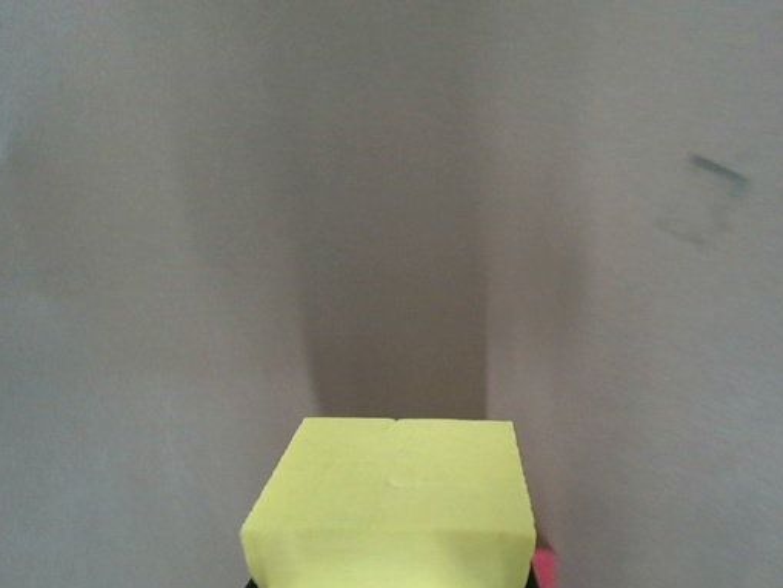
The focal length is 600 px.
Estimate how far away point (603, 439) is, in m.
0.221
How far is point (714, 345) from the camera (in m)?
0.201
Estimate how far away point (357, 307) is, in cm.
23.1
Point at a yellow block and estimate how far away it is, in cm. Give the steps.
Pixel: (388, 531)
Opposite edges: (254, 578), (525, 578)
Size in the image = 525 - 254 = 271 px
Actual size: about 5.8 cm
Depth = focal length * actual size / size in the image = 600 * 5.8 / 271 = 12.8 cm
